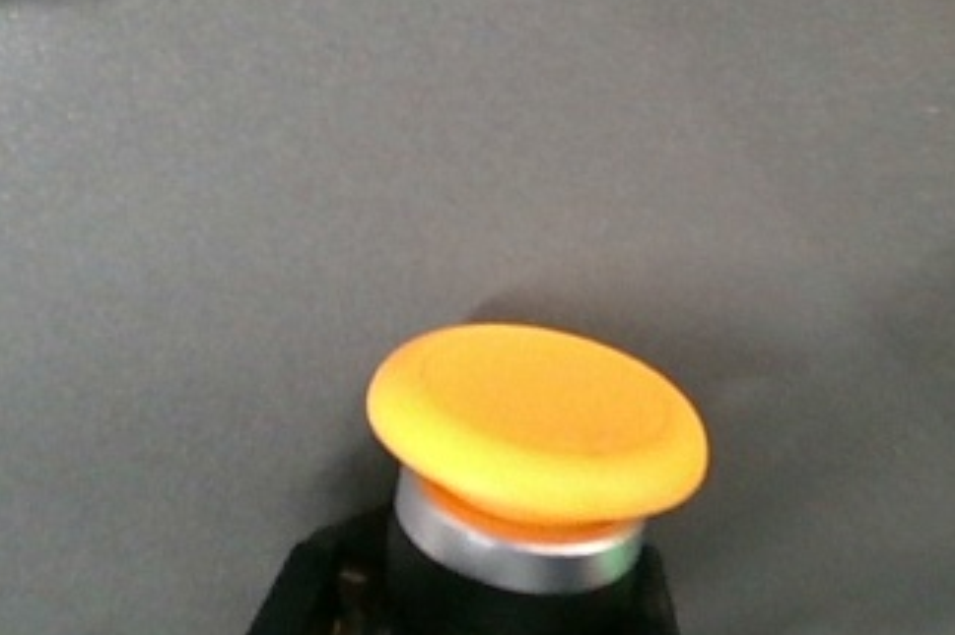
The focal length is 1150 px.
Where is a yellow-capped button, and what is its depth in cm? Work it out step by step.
Position in the image: (539, 426)
Endpoints: (374, 426), (702, 426)
Size in pixels = 702 − 374 = 328 px
Real size ≈ 3.7 cm
Depth = focal length × real size / size in pixels = 1150 × 3.7 / 328 = 13.0 cm
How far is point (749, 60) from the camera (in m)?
0.142
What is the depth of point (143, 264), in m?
0.145
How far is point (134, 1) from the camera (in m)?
0.137
